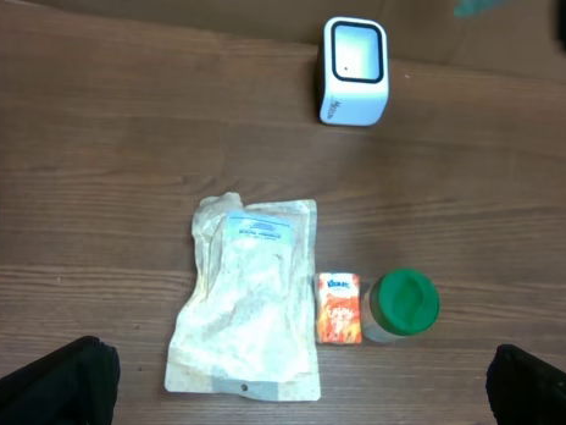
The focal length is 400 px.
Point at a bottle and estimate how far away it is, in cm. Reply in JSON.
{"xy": [399, 303], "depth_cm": 39.2}
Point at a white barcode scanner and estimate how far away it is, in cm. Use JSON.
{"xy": [353, 81], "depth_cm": 52.0}
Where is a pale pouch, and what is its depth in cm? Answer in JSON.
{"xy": [242, 352], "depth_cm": 40.3}
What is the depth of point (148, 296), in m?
0.429
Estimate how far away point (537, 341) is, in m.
0.499
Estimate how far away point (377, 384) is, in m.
0.440
